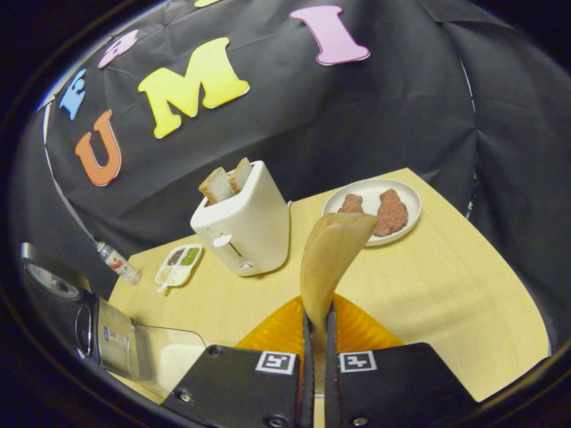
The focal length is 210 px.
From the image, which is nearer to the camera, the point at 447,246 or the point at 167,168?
the point at 447,246

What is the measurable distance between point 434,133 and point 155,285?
1035mm

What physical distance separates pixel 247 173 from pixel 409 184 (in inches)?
14.24

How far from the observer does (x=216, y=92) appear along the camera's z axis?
0.487 meters

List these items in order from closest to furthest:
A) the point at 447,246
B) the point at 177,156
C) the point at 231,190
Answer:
1. the point at 447,246
2. the point at 231,190
3. the point at 177,156

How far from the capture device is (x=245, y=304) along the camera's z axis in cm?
32.2

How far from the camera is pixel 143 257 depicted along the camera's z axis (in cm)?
66.1

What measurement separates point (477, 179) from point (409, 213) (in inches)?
23.40

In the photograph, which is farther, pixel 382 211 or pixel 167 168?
pixel 167 168

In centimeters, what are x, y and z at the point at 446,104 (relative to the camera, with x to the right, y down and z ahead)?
(51.9, -43.4, 43.2)

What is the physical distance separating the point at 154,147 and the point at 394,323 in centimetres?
80.8

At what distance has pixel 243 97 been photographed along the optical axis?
0.495m

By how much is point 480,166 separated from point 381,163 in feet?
1.441

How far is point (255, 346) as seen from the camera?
0.080 meters

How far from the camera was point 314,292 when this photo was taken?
101 mm

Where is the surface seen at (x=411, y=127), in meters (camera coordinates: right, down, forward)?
(0.390, -0.321, 0.512)

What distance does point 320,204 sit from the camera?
48.9cm

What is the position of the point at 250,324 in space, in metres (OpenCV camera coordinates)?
(-0.062, 0.197, 0.280)

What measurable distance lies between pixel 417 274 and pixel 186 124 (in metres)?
0.720

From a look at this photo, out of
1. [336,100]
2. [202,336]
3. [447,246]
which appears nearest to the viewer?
[447,246]

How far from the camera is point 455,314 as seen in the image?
6.14 inches

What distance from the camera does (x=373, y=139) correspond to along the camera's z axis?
1.806ft

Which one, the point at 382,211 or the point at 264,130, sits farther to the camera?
the point at 264,130
